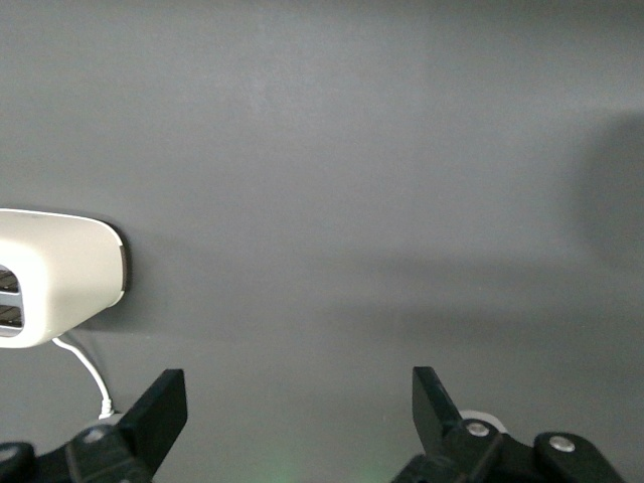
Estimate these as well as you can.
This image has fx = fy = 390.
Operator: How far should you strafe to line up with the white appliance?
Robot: 289 mm left
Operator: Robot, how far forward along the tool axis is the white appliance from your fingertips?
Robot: around 266 mm
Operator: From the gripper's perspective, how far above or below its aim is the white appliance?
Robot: 4 mm up
